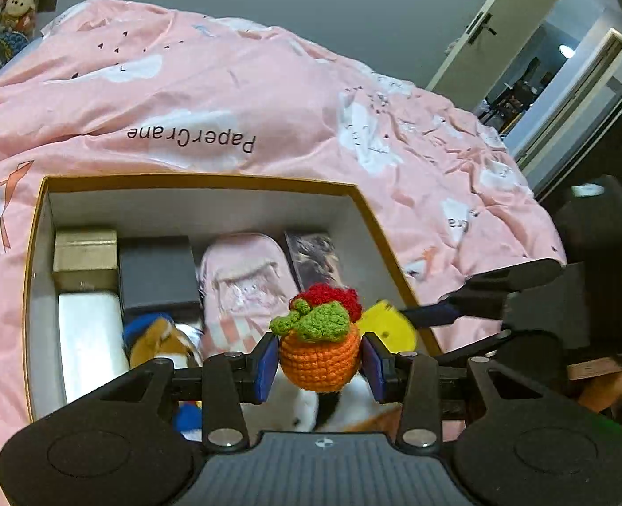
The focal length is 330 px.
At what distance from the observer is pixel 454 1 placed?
57.20 inches

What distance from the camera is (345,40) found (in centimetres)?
168.9

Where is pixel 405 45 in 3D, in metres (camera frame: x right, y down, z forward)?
(0.577, -1.307, 1.724)

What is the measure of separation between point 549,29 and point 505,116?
160.4cm

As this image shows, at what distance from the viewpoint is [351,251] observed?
0.349 m

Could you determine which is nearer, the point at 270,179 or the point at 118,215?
the point at 118,215

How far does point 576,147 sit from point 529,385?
7.473ft

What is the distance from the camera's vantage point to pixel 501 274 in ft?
0.712

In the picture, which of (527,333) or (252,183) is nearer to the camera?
(527,333)

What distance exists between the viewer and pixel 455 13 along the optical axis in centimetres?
151.7

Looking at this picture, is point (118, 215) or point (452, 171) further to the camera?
point (452, 171)

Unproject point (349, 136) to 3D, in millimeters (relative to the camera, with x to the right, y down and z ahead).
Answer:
(68, -212, 576)

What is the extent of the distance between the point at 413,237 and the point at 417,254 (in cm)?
3.1

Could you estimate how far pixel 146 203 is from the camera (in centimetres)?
25.1

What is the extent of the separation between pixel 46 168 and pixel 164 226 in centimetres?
18.1

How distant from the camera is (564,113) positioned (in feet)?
7.534

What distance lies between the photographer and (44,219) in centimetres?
18.8

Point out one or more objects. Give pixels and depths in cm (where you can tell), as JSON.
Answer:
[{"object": "open box", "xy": [393, 250]}, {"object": "dark box", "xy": [155, 272], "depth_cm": 27.1}, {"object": "pink pouch", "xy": [242, 276], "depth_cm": 29.9}, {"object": "pink duvet", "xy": [233, 99], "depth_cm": 41.7}, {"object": "gold box", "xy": [84, 254], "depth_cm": 22.2}, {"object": "crocheted orange fruit", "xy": [318, 356], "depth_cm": 13.2}]
